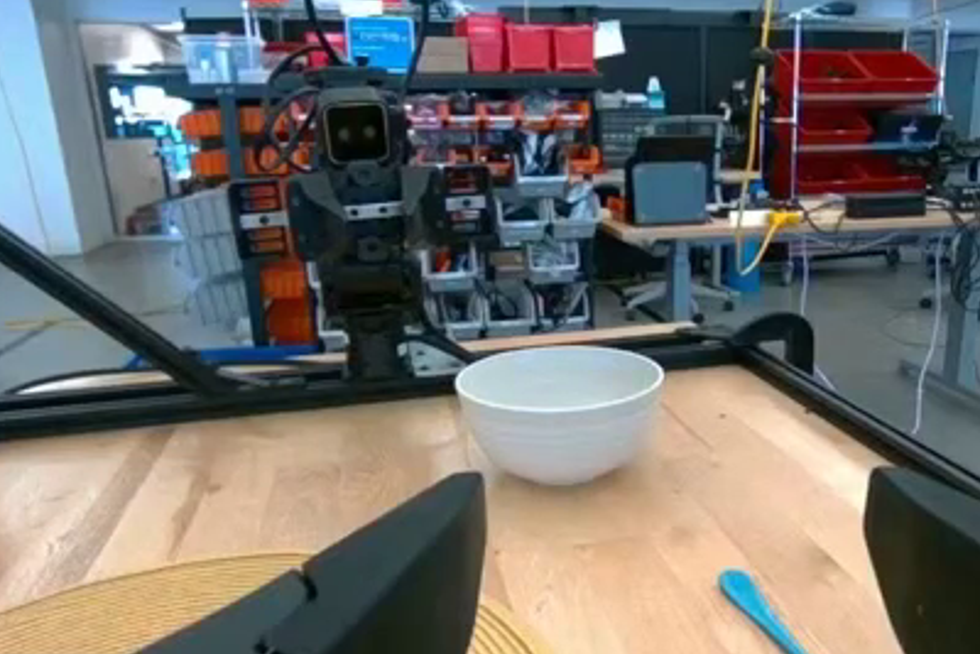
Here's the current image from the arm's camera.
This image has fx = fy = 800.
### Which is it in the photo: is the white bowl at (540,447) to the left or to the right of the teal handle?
left

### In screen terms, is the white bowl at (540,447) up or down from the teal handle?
up

